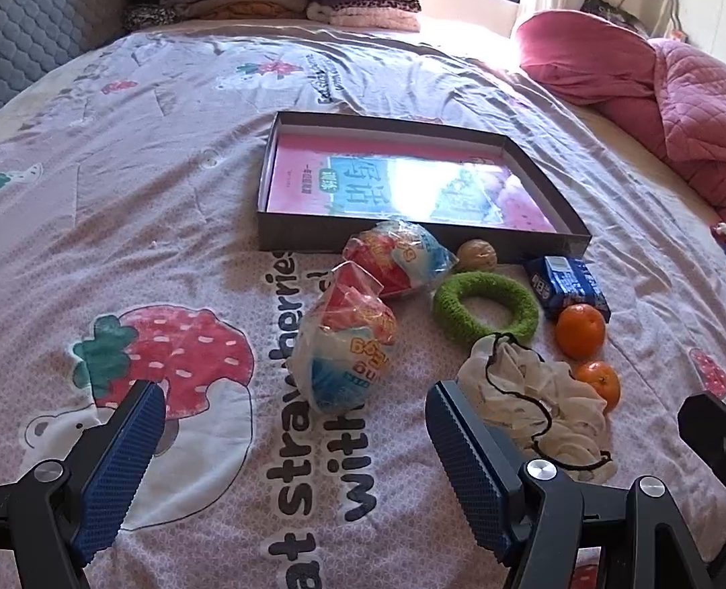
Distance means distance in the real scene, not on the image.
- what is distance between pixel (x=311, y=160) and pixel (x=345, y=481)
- approximately 335 millimetres
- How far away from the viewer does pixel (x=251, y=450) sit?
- approximately 194 millimetres
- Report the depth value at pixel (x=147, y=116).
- approximately 457 millimetres
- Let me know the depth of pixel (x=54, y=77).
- approximately 566 millimetres
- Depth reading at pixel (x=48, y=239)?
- approximately 268 millimetres
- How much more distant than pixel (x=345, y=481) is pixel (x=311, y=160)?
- approximately 232 millimetres
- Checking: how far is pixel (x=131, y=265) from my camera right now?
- approximately 272 millimetres
